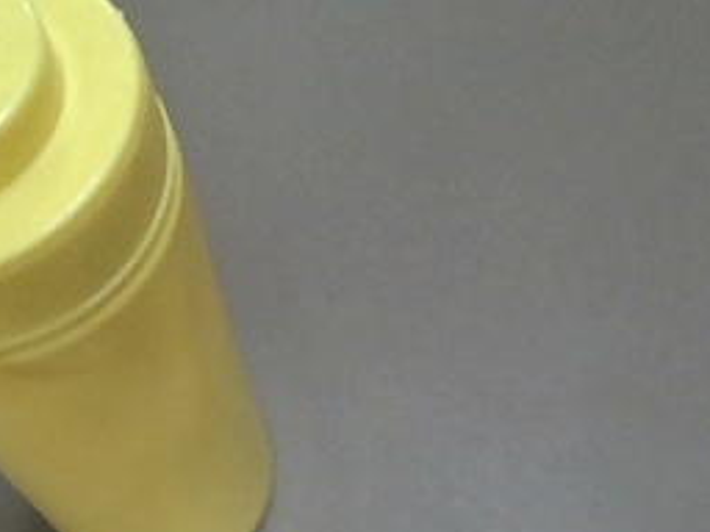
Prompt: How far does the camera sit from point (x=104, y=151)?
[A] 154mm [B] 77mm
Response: A

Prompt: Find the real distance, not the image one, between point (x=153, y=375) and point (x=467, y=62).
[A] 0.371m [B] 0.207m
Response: B

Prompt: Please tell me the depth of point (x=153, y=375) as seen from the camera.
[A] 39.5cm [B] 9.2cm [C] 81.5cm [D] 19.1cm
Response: D

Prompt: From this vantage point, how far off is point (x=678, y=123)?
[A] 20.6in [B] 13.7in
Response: B

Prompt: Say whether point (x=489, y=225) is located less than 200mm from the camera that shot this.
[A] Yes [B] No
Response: B

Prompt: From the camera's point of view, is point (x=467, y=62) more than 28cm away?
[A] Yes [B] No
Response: A

